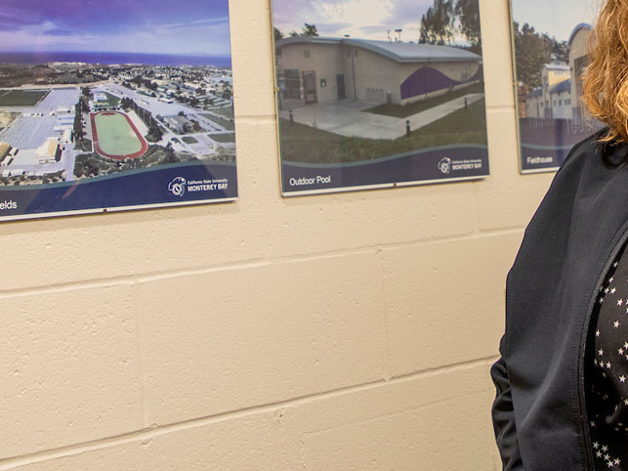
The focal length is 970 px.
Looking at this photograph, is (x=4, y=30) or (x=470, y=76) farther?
(x=470, y=76)

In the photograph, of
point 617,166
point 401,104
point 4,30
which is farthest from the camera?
point 401,104

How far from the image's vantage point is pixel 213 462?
1.71m

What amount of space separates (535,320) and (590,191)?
20 cm

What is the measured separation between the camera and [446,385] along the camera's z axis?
194 centimetres

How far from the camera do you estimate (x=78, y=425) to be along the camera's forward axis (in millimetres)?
1607

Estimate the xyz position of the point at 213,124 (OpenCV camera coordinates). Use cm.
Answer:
(-17, -19, 171)

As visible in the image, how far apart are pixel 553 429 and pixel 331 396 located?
65 centimetres

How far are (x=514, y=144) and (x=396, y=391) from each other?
575 mm

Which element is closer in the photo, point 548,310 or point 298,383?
point 548,310

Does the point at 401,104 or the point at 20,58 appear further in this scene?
the point at 401,104

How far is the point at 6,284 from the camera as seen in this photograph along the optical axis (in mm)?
1560

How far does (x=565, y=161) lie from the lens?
1.40 m

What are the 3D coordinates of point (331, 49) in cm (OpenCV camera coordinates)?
(4, -35, 180)

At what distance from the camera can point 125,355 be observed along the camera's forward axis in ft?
5.39

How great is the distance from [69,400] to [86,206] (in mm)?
301

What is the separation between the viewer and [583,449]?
3.91 ft

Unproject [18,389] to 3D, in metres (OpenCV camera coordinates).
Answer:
(-0.44, 0.23, 1.57)

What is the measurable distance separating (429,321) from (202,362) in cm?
47

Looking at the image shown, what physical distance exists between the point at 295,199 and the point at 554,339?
63 centimetres

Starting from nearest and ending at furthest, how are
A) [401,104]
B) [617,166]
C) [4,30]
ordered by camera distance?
1. [617,166]
2. [4,30]
3. [401,104]

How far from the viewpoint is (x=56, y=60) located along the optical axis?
1594 mm

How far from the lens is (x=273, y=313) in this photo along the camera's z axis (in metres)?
1.76
